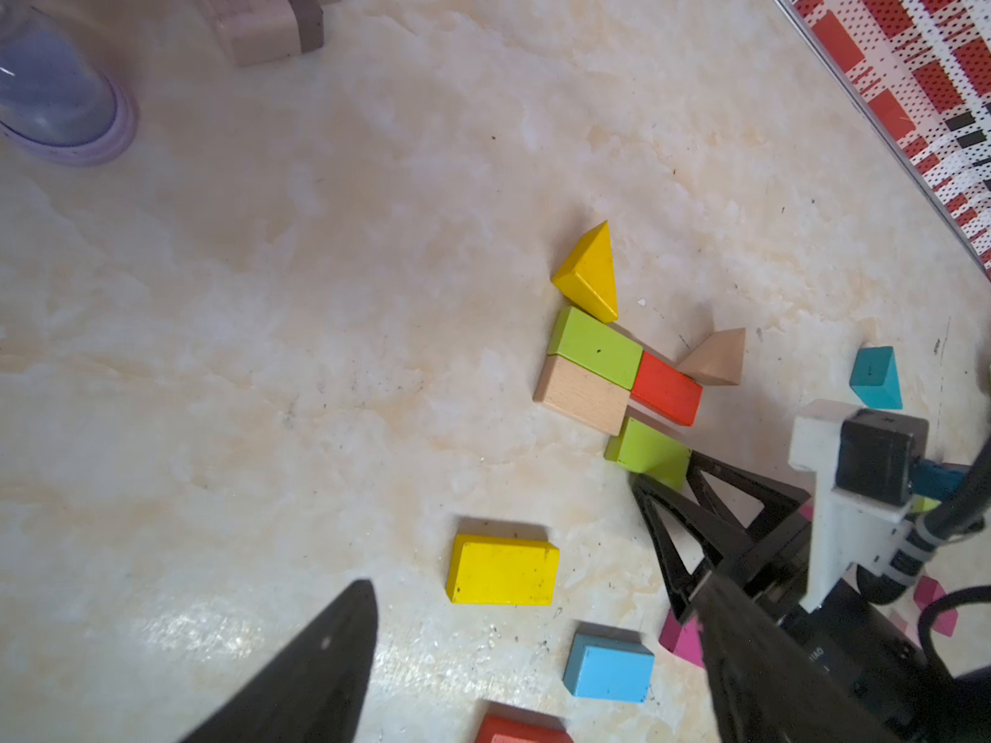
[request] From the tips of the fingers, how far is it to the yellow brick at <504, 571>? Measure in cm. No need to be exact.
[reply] Approx. 15 centimeters
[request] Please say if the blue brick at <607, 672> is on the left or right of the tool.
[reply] Right
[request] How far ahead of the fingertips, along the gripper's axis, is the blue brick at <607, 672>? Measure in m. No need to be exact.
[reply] Approx. 0.09 meters
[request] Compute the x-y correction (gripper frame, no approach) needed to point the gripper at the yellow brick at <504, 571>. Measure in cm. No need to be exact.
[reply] 2 centimeters left / 11 centimeters down
